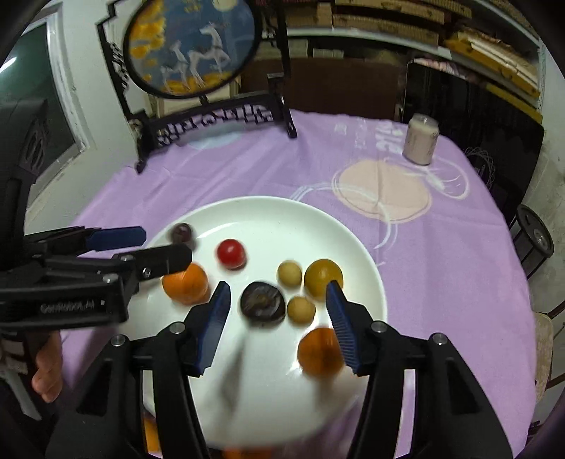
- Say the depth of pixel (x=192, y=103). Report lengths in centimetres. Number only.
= 107.9
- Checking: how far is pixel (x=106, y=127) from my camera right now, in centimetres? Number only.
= 90.0
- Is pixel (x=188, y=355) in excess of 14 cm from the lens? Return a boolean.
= False
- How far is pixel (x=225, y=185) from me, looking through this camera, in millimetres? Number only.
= 339
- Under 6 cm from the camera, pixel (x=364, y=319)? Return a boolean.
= False
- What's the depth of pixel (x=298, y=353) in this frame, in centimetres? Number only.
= 14.2
